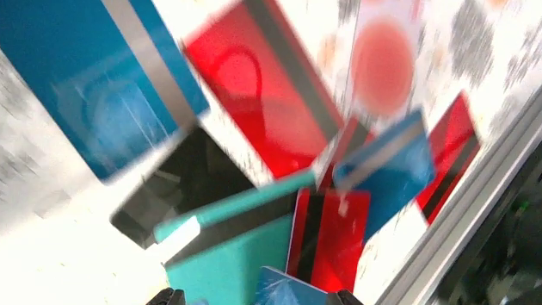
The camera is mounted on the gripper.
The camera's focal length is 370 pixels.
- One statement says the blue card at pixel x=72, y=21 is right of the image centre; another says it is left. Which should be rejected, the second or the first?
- The first
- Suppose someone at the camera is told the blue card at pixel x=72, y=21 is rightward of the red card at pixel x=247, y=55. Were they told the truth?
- No
